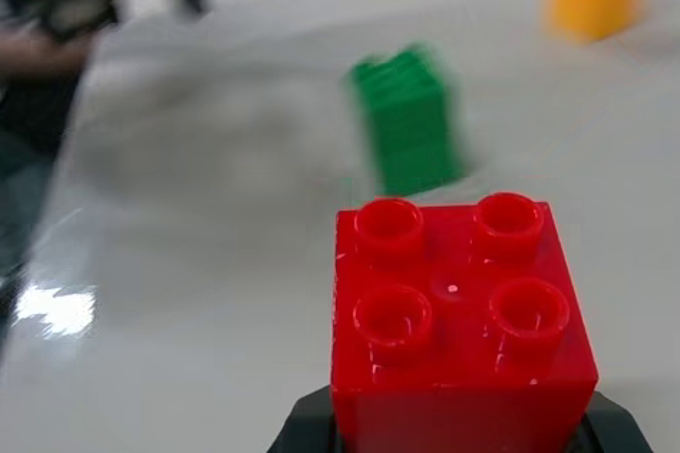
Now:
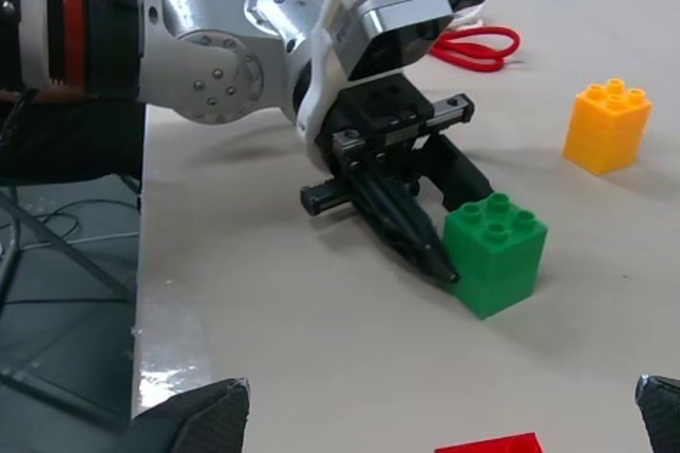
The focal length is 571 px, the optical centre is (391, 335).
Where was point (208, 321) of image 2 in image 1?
[98, 260]
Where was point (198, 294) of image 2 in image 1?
[95, 232]
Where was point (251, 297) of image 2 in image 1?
[149, 230]
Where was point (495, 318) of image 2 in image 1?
hidden
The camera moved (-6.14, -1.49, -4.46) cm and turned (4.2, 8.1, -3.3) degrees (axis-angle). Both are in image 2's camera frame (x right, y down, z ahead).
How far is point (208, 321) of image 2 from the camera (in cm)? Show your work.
Same point in image 1: (98, 260)
Lens distortion: small
With the camera's turn undone = (98, 260) rotated by (-4.2, -8.1, 3.3) degrees = (-5, 277)
Shift in x = -5 - 208 = -213 px
Pixels from centre = -5 - 391 = -396 px
Depth = (focal length * move right - pixels from centre * move ahead) / shift = (571 * (-6.14) - (-396) * (-4.46)) / (-213) = (-3505.94 - 1766.16) / (-213) = -5272.1 / (-213) = 24.8 cm
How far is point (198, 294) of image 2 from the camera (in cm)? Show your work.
Same point in image 1: (95, 232)
Lens distortion: small
With the camera's turn undone = (95, 232) rotated by (-4.2, -8.1, 3.3) degrees = (-6, 247)
Shift in x = -6 - 198 = -204 px
Pixels from centre = -6 - 391 = -397 px
Depth = (focal length * move right - pixels from centre * move ahead) / shift = (571 * (-6.14) - (-397) * (-4.46)) / (-204) = (-3505.94 - 1770.62) / (-204) = -5276.56 / (-204) = 25.9 cm
